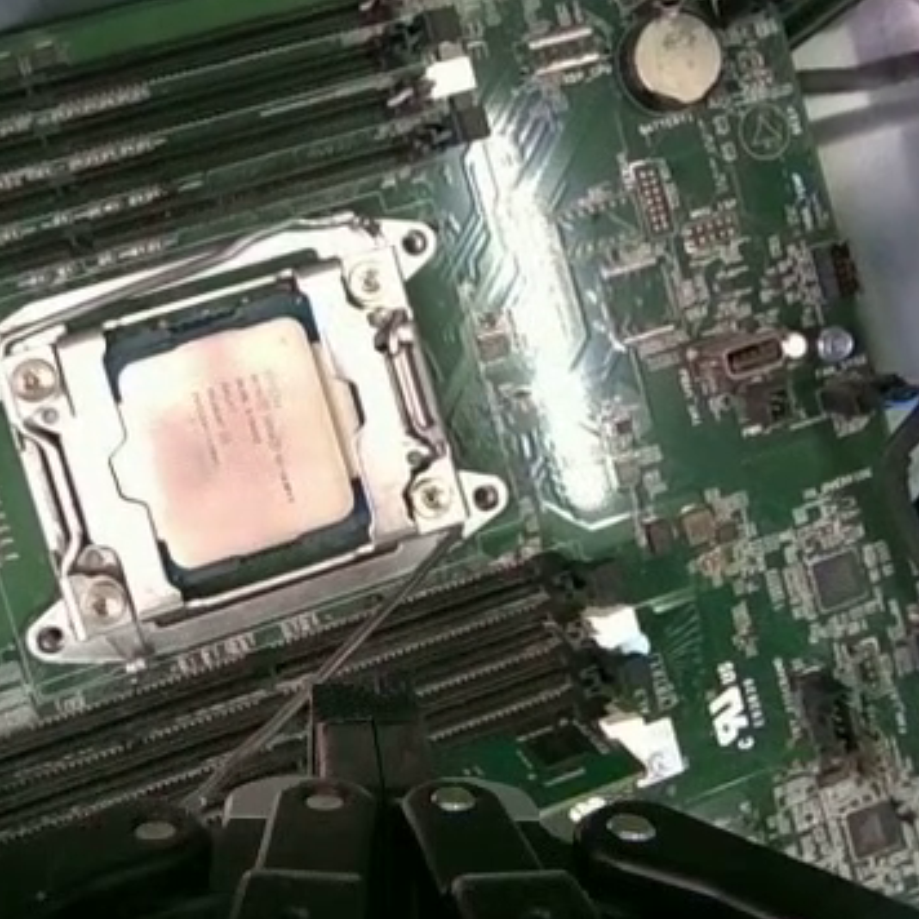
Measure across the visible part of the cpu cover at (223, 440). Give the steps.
Actual span: about 8.3 cm
Opposite edges: (35, 498), (430, 378)
Apparent span = sqrt((430 - 35)^2 + (498 - 378)^2) = 413 px
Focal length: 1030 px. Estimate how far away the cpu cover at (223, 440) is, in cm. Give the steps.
Depth = focal length * actual span / apparent span = 1030 * 8.3 / 413 = 20.7 cm
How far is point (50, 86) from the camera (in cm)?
20.1
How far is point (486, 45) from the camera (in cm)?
21.8
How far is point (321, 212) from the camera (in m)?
0.212
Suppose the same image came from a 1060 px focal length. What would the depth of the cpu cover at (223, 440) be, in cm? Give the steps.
Depth = focal length * actual span / apparent span = 1060 * 8.3 / 413 = 21.3 cm
